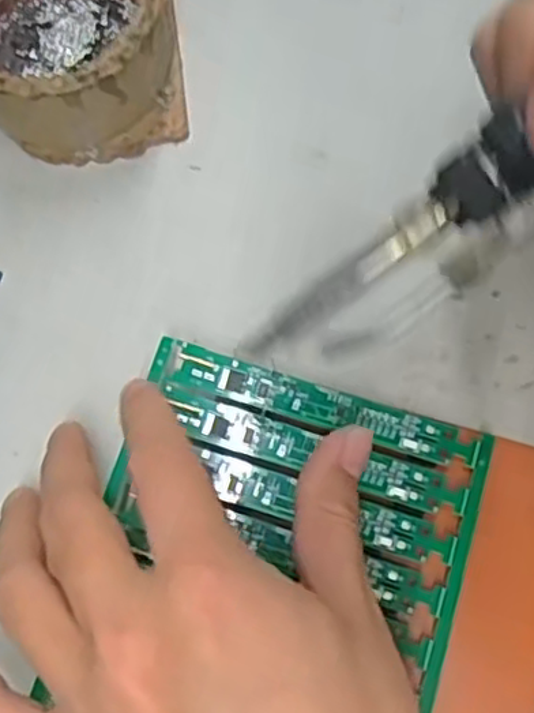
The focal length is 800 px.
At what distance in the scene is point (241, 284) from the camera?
1.009 feet

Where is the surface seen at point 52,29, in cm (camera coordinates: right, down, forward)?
(-9.0, -13.7, 33.2)

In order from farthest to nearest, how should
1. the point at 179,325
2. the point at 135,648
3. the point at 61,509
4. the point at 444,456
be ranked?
the point at 179,325 > the point at 444,456 > the point at 61,509 > the point at 135,648

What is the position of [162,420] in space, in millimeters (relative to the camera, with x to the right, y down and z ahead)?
(-32, 20, 247)

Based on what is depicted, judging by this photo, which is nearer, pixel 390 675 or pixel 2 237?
pixel 390 675

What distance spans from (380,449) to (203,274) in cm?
9.6

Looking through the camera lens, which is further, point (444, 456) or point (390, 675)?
point (444, 456)

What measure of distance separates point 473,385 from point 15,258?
0.595ft

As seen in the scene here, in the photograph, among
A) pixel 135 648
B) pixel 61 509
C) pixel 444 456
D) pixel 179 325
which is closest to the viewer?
pixel 135 648

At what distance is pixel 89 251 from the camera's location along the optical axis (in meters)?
0.313

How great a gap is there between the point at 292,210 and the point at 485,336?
88 mm

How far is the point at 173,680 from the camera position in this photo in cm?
19.0

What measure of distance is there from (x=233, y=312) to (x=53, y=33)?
14.4 centimetres

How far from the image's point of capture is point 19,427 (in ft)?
0.972

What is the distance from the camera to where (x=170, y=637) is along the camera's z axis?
192 millimetres

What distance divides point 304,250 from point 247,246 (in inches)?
0.89

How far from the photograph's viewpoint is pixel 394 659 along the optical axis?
0.695ft

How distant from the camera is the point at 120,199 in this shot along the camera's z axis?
1.046 ft

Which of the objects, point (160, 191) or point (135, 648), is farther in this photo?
point (160, 191)

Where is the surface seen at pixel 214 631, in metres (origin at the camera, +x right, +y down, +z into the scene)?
(-0.012, 0.065, 0.192)

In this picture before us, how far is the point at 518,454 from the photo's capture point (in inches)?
11.27

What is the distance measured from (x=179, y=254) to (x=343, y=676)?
173mm

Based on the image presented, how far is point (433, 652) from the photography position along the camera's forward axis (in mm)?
259
